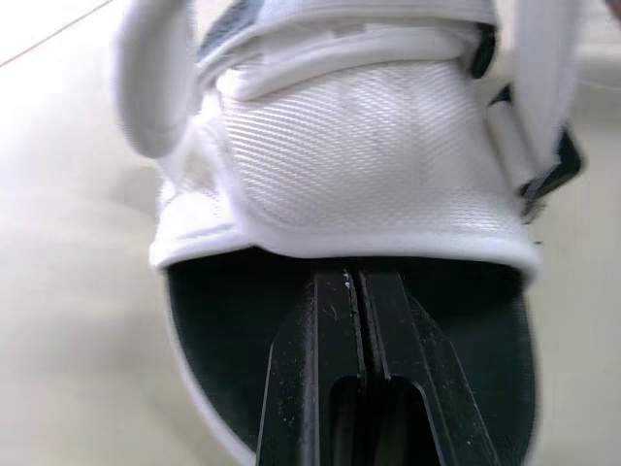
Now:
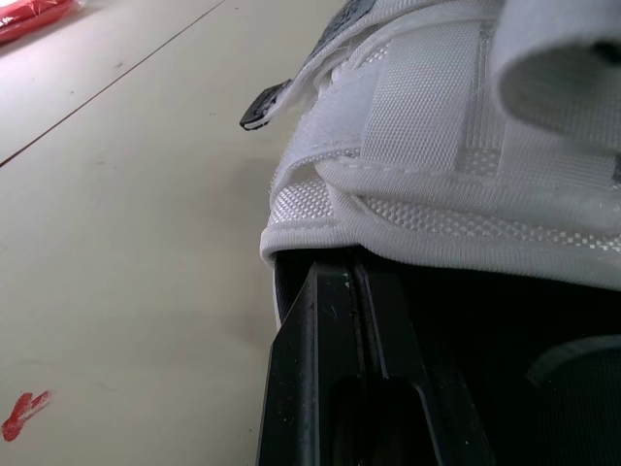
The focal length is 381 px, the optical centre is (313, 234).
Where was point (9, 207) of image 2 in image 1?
out of view
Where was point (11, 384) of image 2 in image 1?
out of view
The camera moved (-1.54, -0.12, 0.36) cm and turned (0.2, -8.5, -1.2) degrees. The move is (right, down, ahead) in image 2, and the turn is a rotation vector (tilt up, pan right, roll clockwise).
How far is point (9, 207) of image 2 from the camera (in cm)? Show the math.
In image 1: out of view, so can't triangulate
Depth by eye ≈ 16.1 cm
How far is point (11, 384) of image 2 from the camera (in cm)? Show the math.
In image 1: out of view, so can't triangulate
Depth by eye ≈ 10.5 cm
